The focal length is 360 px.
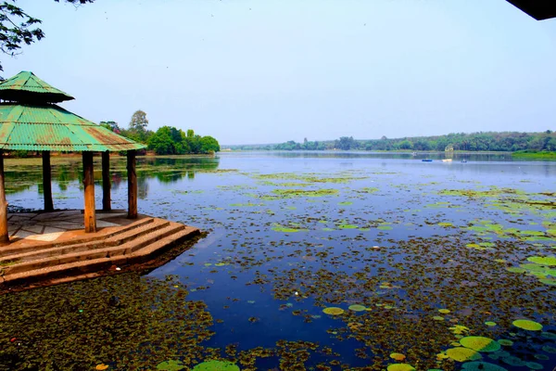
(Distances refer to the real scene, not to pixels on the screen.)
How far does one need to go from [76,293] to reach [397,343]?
5.49 m

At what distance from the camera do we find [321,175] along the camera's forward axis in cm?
3581

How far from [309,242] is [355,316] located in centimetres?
456

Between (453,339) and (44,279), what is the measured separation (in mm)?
7189

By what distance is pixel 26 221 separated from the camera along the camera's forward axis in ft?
31.9

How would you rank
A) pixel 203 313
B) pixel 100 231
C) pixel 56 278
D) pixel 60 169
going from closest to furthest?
pixel 203 313 < pixel 56 278 < pixel 100 231 < pixel 60 169

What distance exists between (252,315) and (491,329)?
356cm

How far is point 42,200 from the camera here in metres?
17.4

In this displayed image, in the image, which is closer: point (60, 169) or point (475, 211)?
point (475, 211)

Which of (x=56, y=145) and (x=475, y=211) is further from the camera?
(x=475, y=211)

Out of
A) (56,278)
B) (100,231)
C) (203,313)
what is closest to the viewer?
(203,313)

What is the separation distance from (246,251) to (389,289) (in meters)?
3.91

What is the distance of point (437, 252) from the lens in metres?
9.22

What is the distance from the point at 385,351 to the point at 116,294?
4.69 metres

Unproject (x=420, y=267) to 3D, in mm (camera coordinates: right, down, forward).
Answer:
(3191, 1840, 8086)

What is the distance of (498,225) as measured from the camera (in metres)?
12.3

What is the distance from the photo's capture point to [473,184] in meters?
27.0

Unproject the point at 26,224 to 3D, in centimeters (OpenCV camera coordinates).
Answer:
(-647, 101, 927)

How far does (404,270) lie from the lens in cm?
790

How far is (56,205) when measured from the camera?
51.3 ft

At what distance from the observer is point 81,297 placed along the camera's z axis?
6.33 m

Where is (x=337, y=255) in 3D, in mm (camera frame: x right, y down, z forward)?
(1502, 1758, 9055)

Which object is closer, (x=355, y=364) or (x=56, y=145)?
(x=355, y=364)
